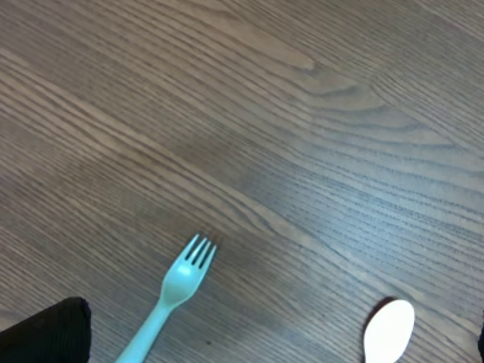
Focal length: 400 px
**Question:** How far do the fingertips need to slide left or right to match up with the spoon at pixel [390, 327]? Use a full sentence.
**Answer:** I need to move sideways to line up with the spoon at pixel [390, 327], and the move is 7.8 cm to the right.

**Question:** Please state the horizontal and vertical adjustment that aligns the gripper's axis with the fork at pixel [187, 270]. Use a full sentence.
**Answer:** The sideways and vertical offset from the gripper's axis to the fork at pixel [187, 270] is 7.5 cm to the left and 12.1 cm down.

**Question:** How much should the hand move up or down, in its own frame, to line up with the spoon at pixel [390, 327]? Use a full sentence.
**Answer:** For the arm to point straight at the spoon at pixel [390, 327], its up/down shift in gripper coordinates is 16.6 cm down.

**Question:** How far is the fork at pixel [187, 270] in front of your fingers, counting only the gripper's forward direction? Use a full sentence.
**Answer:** In the gripper's forward direction, the gap from the tips to the fork at pixel [187, 270] measures 16.6 cm.

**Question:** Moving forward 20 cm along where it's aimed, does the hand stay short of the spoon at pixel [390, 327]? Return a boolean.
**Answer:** False

